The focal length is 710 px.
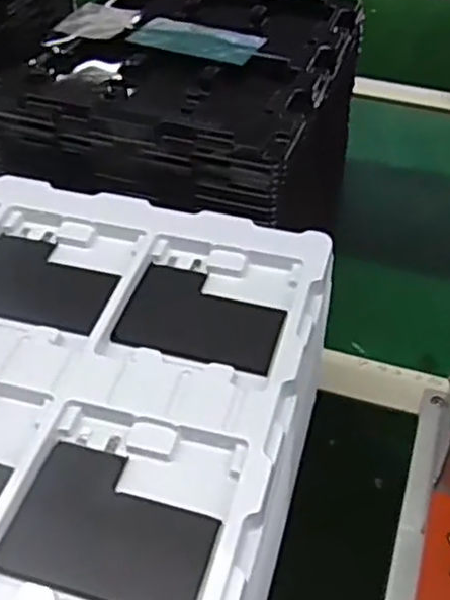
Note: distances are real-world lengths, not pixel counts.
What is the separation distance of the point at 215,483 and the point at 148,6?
431mm

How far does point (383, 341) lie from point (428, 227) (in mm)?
141

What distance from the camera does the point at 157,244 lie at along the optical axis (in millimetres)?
440

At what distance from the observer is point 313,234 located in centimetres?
43.8

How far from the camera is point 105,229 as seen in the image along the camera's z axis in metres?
0.453

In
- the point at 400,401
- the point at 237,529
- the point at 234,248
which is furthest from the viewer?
the point at 400,401

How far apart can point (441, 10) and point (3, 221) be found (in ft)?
2.738

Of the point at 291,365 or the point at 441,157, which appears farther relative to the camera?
the point at 441,157

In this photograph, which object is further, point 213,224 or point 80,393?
point 213,224

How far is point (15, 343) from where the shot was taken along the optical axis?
1.260 ft

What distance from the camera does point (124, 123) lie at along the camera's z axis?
0.468 m

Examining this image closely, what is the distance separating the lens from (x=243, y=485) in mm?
329

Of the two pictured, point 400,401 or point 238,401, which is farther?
point 400,401

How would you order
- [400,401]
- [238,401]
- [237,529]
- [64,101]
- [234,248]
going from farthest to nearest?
1. [400,401]
2. [64,101]
3. [234,248]
4. [238,401]
5. [237,529]

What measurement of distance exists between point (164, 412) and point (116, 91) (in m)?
0.259

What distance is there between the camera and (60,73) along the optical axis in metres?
0.517

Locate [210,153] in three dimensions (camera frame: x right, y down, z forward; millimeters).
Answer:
(-9, -95, 458)

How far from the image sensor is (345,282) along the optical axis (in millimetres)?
639

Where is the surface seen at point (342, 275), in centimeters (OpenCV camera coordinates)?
(10.7, -2.2, 64.9)

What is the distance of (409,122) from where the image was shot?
84.7 centimetres

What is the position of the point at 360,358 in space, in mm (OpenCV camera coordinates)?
(107, 46, 560)

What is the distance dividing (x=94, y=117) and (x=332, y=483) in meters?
0.293

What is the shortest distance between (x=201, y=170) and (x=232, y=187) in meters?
0.023
